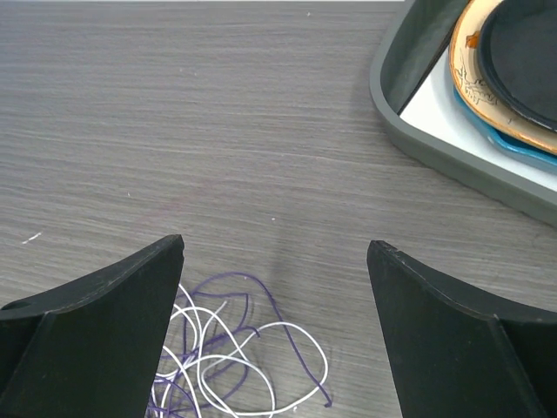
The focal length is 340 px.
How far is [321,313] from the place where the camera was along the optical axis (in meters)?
0.274

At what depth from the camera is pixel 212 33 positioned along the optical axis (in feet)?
1.313

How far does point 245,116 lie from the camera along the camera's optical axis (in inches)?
13.85

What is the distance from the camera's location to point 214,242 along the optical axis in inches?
12.24

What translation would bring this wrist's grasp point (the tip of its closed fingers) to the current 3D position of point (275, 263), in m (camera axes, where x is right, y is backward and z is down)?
(-0.001, -0.145, 0.029)

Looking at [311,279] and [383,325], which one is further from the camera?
[311,279]

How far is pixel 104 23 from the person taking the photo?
441 millimetres

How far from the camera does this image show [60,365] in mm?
68

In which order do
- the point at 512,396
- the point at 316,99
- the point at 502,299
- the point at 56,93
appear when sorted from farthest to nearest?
the point at 56,93 > the point at 316,99 > the point at 502,299 > the point at 512,396

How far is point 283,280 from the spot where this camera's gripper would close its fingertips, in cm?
14.6

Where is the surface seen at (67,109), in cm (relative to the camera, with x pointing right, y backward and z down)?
(-25.2, -40.1, -11.8)

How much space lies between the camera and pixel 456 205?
0.284 meters

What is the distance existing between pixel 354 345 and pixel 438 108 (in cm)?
20.2

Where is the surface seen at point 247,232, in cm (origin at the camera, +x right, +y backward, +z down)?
(-2.9, -30.8, 2.2)

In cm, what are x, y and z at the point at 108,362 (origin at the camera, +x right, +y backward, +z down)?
(-4.4, -8.7, 4.0)

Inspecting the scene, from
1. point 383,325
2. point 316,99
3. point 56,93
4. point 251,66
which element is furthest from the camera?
point 56,93

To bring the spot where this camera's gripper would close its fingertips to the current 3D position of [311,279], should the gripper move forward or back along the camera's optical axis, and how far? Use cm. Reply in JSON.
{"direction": "forward", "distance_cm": 13.5}

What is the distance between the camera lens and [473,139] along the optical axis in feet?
0.861

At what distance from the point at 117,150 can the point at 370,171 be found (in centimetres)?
26.6

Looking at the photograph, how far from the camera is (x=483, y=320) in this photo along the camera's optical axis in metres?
0.066

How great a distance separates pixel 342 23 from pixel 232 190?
22.2cm

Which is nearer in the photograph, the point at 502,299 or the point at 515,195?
the point at 502,299

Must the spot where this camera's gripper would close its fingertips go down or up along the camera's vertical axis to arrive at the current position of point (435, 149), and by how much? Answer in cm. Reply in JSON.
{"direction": "up", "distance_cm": 6.0}

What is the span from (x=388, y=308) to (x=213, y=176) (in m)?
0.246

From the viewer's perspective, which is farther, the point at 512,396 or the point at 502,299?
the point at 502,299

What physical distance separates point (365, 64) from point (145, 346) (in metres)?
0.332

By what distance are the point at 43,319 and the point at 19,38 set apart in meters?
0.565
